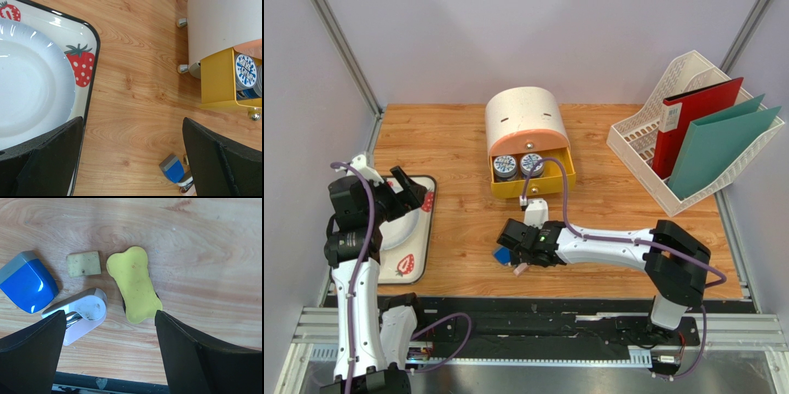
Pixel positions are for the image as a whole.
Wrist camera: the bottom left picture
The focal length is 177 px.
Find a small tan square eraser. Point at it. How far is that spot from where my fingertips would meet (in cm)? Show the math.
Where the fingertips would meet: pixel (110, 315), depth ≈ 14.9 cm
Small tan square eraser: pixel (82, 263), depth ≈ 16.6 cm
Forward = object depth − fingertip depth = 16.6 − 14.9 = 1.7 cm
Right of the fingertips ≈ -2.6 cm
Down from the fingertips ≈ -4.7 cm
Distance = √(forward² + right² + down²) = √(1.7² + (-2.6)² + (-4.7)²) = 5.6 cm
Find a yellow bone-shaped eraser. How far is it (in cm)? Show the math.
Pixel: (135, 286)
Opposite edges: (123, 252), (146, 318)
Size in the image = √((146 − 123)² + (318 − 252)²) = 70 px
Real size ≈ 6.9 cm
Depth = focal length × real size / size in the image = 177 × 6.9 / 70 = 17.4 cm
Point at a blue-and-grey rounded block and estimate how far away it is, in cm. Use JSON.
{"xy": [27, 281], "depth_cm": 16.3}
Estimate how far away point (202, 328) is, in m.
0.196
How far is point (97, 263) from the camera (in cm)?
16.5
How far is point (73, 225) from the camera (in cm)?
16.8
